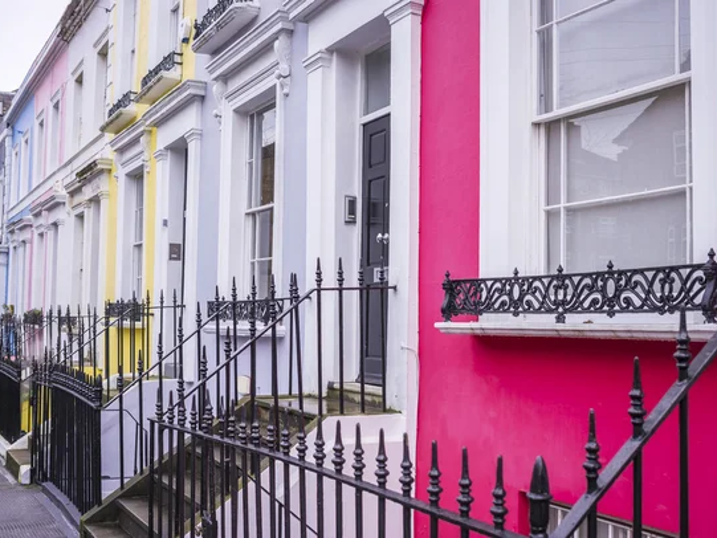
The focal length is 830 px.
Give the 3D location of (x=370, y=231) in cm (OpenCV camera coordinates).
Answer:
(9, -27, 594)

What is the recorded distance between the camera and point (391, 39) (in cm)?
534

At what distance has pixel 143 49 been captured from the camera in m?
10.5

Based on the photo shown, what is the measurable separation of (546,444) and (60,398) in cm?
509

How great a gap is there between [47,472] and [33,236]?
9.54 m

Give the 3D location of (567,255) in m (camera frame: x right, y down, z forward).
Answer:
(1.04, -0.07, 4.11)

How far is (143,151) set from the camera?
33.6ft

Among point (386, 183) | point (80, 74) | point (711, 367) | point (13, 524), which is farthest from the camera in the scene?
point (80, 74)

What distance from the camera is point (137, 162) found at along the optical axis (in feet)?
34.5

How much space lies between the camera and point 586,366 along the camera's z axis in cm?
375

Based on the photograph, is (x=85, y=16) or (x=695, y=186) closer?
(x=695, y=186)

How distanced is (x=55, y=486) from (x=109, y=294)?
4.14m

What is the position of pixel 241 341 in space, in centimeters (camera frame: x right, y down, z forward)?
(-104, 64, 743)

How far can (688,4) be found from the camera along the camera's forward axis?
355 cm

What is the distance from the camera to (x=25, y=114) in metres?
18.3

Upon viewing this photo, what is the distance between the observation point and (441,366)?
475cm

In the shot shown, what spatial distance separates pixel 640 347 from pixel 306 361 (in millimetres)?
3104

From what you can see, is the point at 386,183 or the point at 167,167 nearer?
the point at 386,183

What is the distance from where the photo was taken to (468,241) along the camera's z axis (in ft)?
15.0

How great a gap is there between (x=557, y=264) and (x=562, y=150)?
57cm

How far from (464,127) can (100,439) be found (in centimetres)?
372

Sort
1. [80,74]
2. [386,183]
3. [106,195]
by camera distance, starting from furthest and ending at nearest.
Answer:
[80,74], [106,195], [386,183]

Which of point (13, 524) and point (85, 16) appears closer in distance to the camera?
point (13, 524)
